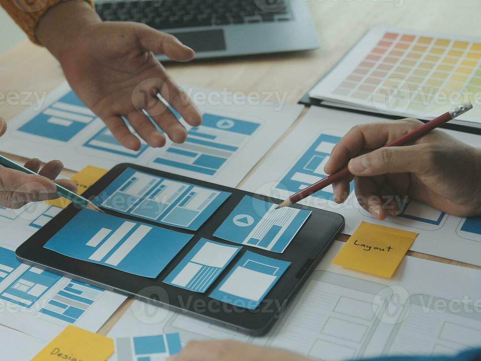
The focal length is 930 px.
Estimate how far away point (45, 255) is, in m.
0.691
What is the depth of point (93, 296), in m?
0.661
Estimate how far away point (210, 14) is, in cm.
101.1
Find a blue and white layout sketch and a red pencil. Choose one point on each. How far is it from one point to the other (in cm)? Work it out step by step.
Blue and white layout sketch: at (119, 242), depth ≈ 69.3 cm
Red pencil: at (390, 145), depth ≈ 70.4 cm
Offset across the image ≈ 21.7 cm
Depth offset = 70.4 - 69.3 = 1.1 cm
Total distance = √(offset across the image² + depth offset²) = √(21.7² + 1.1²) = 21.7 cm
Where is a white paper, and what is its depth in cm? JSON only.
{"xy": [112, 154], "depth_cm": 82.6}
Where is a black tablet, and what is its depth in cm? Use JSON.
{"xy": [187, 246], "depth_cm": 68.2}
